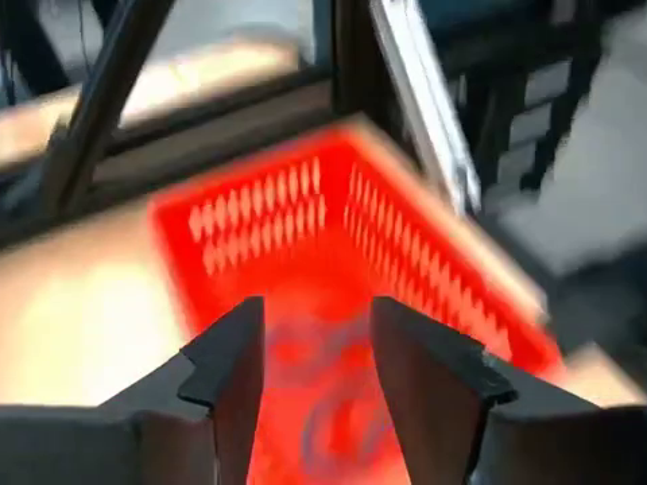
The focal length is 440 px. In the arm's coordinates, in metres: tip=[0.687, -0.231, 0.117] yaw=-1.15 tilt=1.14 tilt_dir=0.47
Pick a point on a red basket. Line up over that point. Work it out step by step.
Red basket: pixel (295, 229)
Going straight down, the gripper lands at: (334, 462)
Gap right in the image ≈ -0.010 m
Gap up in the image ≈ 0.119 m
Image right, in the arm's axes = (cos(yaw), sin(yaw)) = (cos(-1.15), sin(-1.15)) = (0.408, -0.913)
Image up, in the arm's axes = (-sin(yaw), cos(yaw)) = (0.913, 0.408)
Move = gap right * image right + gap up * image up = -0.010 * (0.408, -0.913) + 0.119 * (0.913, 0.408) = (0.105, 0.058) m
Goal = tip + move = (0.687, -0.231) + (0.105, 0.058) = (0.792, -0.173) m
Distance to move = sqrt(0.105^2 + 0.058^2) = 0.120 m
Lined up to begin with (within 0.02 m)? 0.120 >= 0.02, so no
